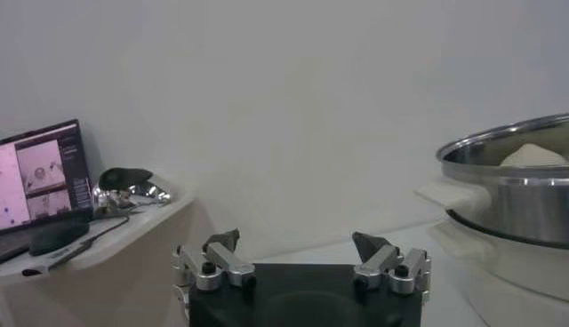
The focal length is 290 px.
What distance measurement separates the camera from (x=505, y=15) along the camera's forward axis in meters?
0.61

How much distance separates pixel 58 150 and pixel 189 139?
1.104ft

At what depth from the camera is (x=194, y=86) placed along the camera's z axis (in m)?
0.70

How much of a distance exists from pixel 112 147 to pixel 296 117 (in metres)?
0.48

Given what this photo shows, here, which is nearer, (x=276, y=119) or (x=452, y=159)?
(x=452, y=159)

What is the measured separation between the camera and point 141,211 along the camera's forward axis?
636 mm

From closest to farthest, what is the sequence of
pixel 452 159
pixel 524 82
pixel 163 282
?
pixel 452 159 → pixel 524 82 → pixel 163 282

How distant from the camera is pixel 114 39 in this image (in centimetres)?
71.0

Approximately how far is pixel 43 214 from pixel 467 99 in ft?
3.50

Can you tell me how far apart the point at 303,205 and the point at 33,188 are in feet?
2.27

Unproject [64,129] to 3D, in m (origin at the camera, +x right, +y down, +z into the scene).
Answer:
(-0.556, -0.089, 0.727)

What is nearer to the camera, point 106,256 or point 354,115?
point 106,256

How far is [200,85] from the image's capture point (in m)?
0.70

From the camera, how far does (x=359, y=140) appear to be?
0.69m

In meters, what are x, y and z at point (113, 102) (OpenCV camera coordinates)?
(-0.435, -0.157, 0.732)

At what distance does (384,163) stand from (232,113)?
0.38 meters

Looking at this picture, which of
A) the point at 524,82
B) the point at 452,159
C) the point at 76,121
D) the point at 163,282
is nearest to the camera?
the point at 452,159

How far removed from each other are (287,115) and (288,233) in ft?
0.96

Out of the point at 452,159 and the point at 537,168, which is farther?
the point at 452,159

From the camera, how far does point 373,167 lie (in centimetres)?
69.3

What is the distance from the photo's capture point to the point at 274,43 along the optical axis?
2.206 ft

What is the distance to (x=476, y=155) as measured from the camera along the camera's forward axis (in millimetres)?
436

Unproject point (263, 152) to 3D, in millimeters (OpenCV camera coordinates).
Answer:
(-54, -30, 713)
